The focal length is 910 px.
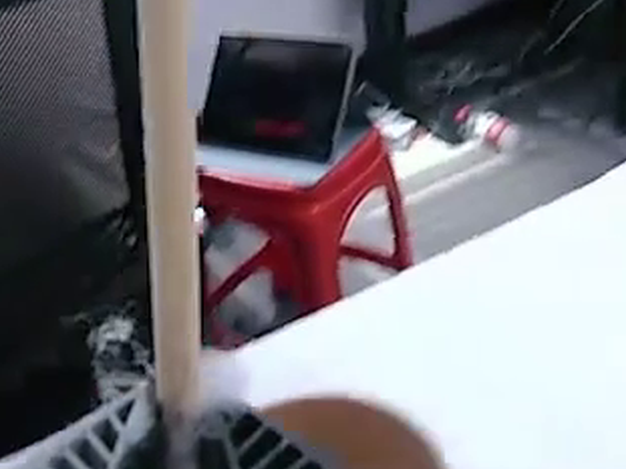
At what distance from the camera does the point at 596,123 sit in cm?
219.1

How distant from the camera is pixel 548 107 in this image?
7.494ft

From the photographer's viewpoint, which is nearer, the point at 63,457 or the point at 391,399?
the point at 63,457

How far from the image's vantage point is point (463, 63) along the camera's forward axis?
2.483 meters

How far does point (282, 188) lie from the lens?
130.9cm

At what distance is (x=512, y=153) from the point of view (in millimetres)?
2139

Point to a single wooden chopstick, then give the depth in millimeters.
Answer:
(162, 57), 114 millimeters

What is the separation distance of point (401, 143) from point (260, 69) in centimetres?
90.7

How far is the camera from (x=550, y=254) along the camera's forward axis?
24.43 inches

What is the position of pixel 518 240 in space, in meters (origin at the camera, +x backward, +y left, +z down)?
(-0.637, -0.139, 0.004)

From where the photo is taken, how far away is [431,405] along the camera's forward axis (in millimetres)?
521

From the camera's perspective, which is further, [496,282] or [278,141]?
[278,141]

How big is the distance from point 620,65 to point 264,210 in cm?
121.2

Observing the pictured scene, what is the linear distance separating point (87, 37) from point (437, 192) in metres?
1.435

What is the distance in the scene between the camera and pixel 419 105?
7.710 feet

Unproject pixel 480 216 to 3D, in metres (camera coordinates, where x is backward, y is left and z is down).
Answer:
(-1.954, -0.348, -0.038)

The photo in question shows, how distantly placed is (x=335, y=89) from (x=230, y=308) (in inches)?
21.68

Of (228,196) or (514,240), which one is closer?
(514,240)
